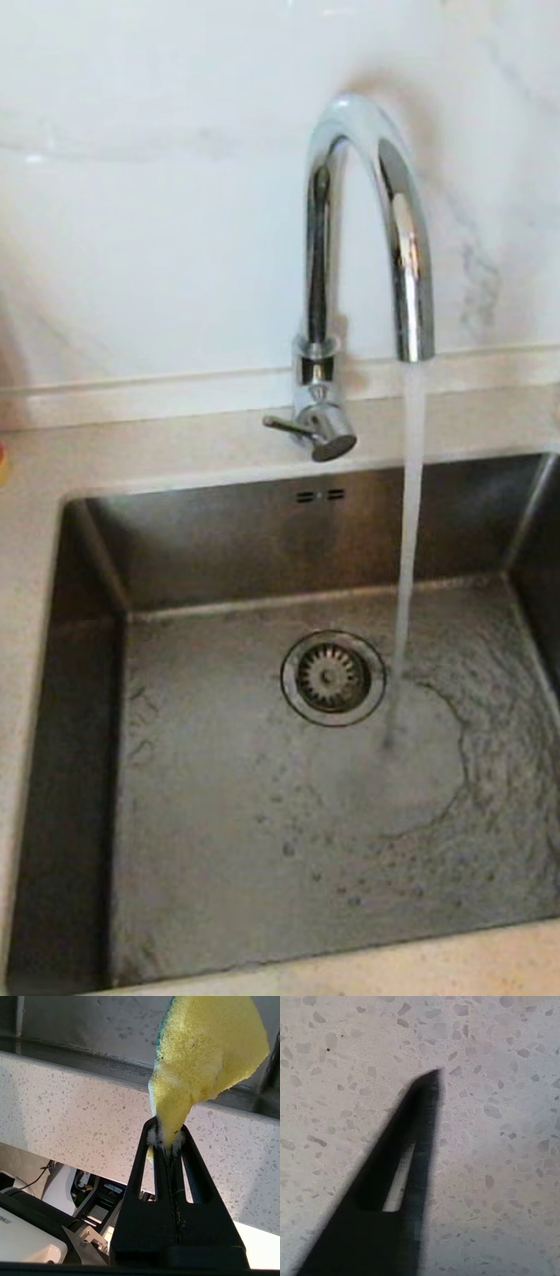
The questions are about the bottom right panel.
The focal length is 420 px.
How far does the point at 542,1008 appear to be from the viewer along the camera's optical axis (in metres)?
0.122

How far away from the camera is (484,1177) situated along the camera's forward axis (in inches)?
5.91

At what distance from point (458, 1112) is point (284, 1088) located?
0.054m

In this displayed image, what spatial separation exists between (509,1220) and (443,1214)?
0.025 m

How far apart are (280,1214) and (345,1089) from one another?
52 millimetres

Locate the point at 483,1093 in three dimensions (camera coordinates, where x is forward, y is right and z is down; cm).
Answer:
(13.5, 2.1, -1.4)

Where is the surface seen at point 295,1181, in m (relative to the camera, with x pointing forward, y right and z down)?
(0.150, -0.041, 0.015)

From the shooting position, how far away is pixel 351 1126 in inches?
5.53

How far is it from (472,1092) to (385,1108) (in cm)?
2.8

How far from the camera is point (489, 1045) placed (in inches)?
5.03

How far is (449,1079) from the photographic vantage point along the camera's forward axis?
5.23 inches

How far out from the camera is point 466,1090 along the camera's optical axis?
0.442 feet

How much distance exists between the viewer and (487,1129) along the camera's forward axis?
0.464ft

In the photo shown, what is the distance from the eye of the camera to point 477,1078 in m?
0.133

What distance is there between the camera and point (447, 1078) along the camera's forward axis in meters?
0.133

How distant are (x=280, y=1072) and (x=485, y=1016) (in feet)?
0.209

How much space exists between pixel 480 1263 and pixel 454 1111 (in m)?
0.067

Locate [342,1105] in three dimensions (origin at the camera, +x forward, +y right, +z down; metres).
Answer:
(0.137, -0.024, -0.010)
